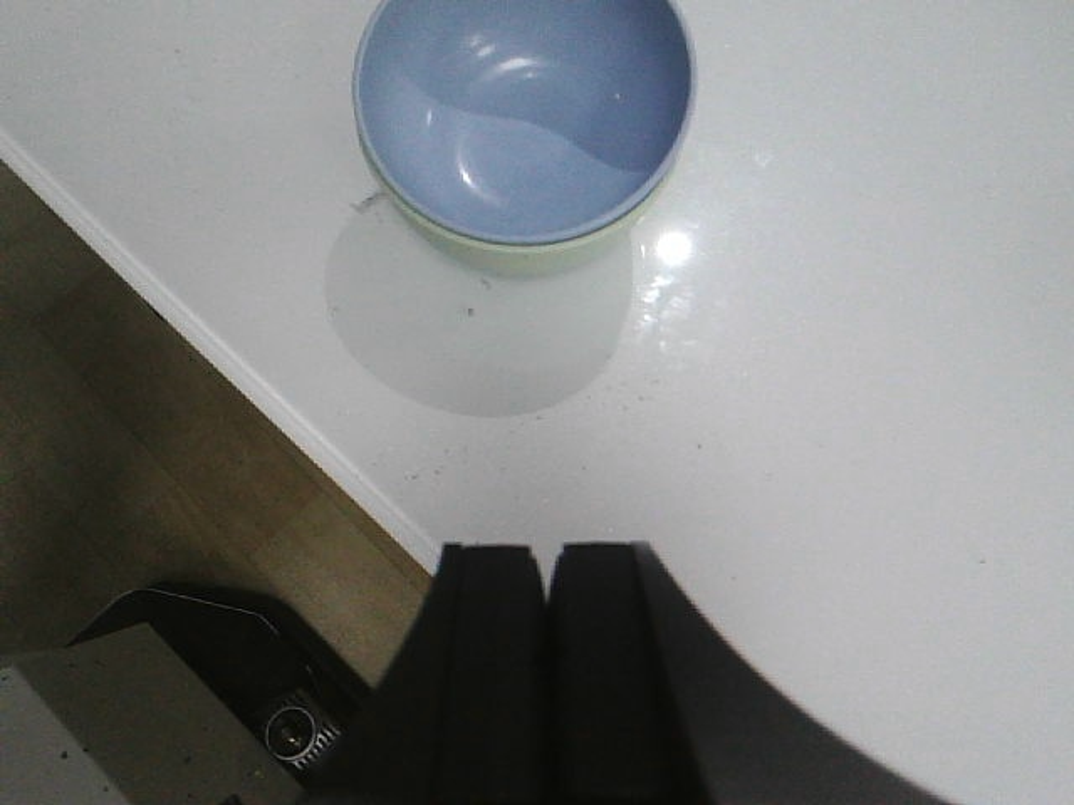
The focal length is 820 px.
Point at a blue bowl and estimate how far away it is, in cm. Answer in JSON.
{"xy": [521, 121], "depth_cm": 38.4}
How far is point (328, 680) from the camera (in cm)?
97.7
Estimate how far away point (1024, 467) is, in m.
0.354
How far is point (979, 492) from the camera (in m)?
0.349
